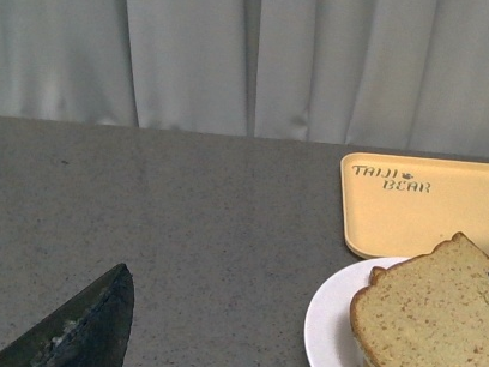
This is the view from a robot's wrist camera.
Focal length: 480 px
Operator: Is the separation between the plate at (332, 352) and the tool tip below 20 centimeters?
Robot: No
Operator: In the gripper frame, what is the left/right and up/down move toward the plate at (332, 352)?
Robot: 2.8 centimeters right, then 24.0 centimeters down
